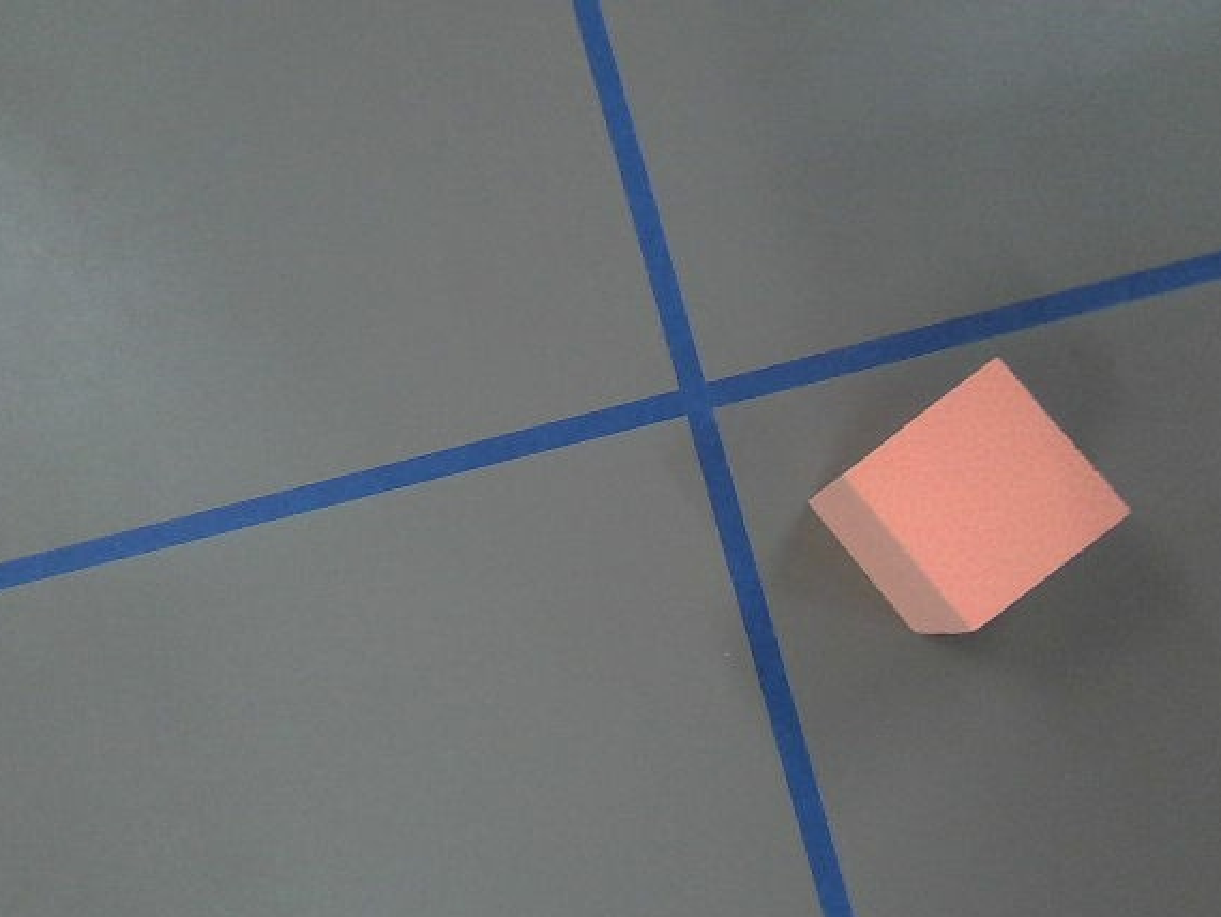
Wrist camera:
Query: The orange block — depth? Measure in centimetres. Return JSON.
Result: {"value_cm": 30.7}
Query: the orange block how wide
Measure in centimetres. Return JSON.
Result: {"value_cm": 7.9}
